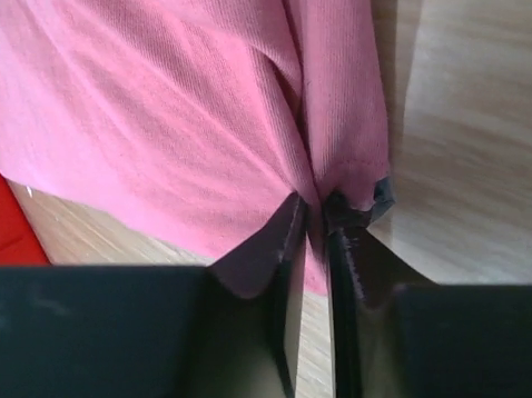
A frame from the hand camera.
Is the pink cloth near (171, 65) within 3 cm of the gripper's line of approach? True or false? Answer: False
